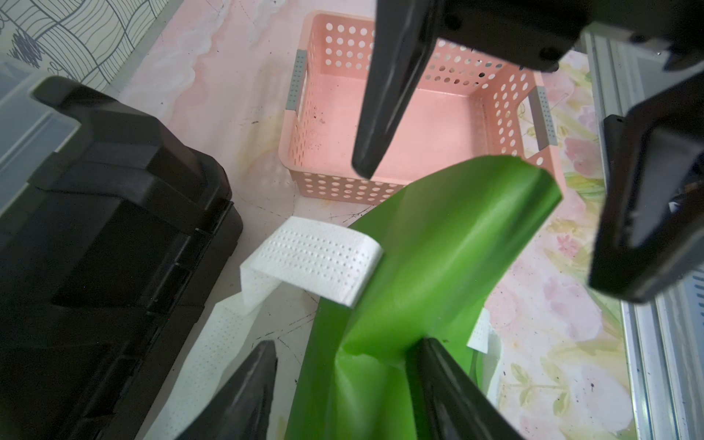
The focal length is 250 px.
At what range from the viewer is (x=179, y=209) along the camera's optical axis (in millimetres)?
161

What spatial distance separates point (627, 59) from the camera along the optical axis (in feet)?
1.48

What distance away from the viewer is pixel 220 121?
0.34 metres

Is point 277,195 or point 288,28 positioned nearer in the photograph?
point 277,195

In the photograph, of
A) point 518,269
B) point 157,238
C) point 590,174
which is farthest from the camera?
point 590,174

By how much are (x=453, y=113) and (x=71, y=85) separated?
15.88 inches

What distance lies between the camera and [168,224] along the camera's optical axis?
0.17 meters

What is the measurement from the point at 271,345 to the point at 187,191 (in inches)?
5.04

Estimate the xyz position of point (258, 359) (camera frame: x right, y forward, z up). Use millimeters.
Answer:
(-29, 82, -45)

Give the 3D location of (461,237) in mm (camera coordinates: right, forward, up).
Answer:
(38, 81, -7)

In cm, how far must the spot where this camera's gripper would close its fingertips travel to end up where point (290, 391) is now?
20.3

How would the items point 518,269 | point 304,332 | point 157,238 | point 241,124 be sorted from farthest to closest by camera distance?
point 241,124
point 518,269
point 304,332
point 157,238

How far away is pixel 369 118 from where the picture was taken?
7.6 centimetres

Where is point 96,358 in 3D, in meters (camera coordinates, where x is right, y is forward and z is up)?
(-0.149, 0.147, -0.081)

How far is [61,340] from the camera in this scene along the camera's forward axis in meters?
0.12

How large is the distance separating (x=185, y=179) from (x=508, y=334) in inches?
13.94

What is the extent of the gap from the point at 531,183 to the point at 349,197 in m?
0.23

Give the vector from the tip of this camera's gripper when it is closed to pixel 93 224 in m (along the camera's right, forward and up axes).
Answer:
(-0.127, 0.028, 0.046)

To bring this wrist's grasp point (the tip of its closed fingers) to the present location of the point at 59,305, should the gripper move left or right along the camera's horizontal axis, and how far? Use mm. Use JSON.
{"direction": "left", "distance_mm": 134}

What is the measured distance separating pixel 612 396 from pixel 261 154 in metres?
0.49

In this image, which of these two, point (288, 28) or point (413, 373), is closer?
point (413, 373)

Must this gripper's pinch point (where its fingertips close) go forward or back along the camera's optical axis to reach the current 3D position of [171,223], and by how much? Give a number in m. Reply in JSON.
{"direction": "forward", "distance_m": 0.063}

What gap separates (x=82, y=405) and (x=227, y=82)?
0.36 m

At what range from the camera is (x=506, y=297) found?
0.983 feet

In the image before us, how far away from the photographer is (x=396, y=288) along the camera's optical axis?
0.08 m

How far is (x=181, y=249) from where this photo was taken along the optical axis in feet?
0.58

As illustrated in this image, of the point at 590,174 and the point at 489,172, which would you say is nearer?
the point at 489,172
